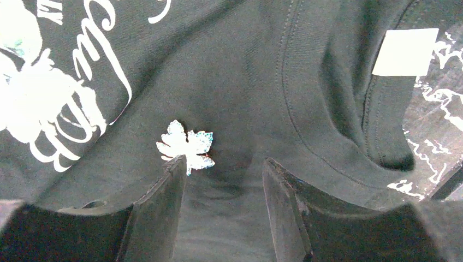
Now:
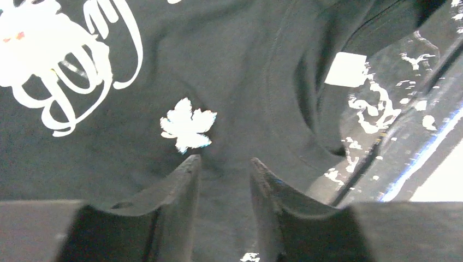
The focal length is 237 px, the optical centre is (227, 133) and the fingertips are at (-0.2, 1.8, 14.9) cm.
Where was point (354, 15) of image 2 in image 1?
out of view
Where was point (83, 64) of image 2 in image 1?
[74, 114]
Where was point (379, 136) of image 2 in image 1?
out of view
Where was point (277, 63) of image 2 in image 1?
[291, 62]
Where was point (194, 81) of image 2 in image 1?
[189, 100]
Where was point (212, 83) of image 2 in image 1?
[209, 99]
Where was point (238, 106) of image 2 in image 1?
[248, 119]
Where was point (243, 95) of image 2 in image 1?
[252, 107]
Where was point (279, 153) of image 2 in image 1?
[312, 167]
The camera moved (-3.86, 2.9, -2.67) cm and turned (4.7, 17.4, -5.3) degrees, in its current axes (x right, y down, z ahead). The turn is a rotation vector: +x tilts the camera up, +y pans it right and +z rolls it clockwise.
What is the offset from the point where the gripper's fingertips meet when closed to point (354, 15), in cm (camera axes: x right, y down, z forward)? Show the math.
Same point in image 1: out of view, so can't triangulate
Estimated depth ~ 17.3 cm
Right of the camera ~ 9.4 cm
Down from the camera ~ -8.8 cm
Offset = (right, down, depth) - fingertips = (9.4, -8.8, 17.3) - (-0.2, 1.8, 14.9) = (9.6, -10.6, 2.4) cm
Would the fingertips close on that exact spot? no
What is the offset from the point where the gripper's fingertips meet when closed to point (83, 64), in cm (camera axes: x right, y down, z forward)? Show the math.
Same point in image 1: (74, 114)
Lens distortion: small
With the camera's turn undone = (74, 114) rotated by (-4.7, -17.4, 5.3) degrees = (-53, 108)
Parallax in x = -53 - 83 = -136 px
Pixels from centre = -53 - 227 = -280 px
Depth = (focal length * move right - pixels from centre * move ahead) / parallax = (237 * (-3.86) - (-280) * (-2.67)) / (-136) = (-914.82 - 747.6) / (-136) = -1662.42 / (-136) = 12.2 cm
Right of the camera = (x - centre x) * depth / focal length = (83 - 227) * 12.2 / 237 = -7.4 cm
Down from the camera = (y - centre y) * depth / focal length = (64 - 133) * 12.2 / 237 = -3.6 cm
Offset = (right, down, depth) - fingertips = (-7.4, -3.6, 12.2) - (-0.2, 1.8, 14.9) = (-7.2, -5.4, -2.7) cm
Would the fingertips close on that exact spot? no
